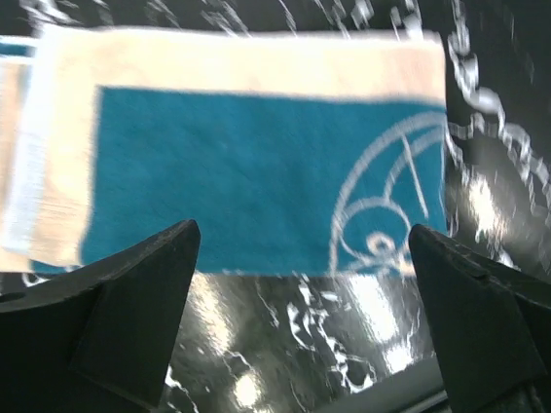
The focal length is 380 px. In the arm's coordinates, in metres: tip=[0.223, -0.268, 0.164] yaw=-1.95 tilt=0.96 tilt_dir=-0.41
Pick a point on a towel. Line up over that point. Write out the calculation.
Towel: at (298, 144)
Going straight down, the gripper lands at: (295, 229)
Error right in the picture ≈ 0.001 m
Error up in the picture ≈ 0.065 m
Picture right, in the arm's axes = (cos(yaw), sin(yaw)) = (cos(-1.95), sin(-1.95)) = (-0.370, -0.929)
Picture up, in the arm's axes = (-sin(yaw), cos(yaw)) = (0.929, -0.370)
Move = error right · picture right + error up · picture up = 0.001 · (-0.370, -0.929) + 0.065 · (0.929, -0.370) = (0.060, -0.025) m
Goal = tip + move = (0.223, -0.268) + (0.060, -0.025) = (0.283, -0.293) m
Length of the move = √(0.060² + (-0.025)²) = 0.065 m
Lined up to begin with (within 0.02 m)? 0.065 ≥ 0.02, so no
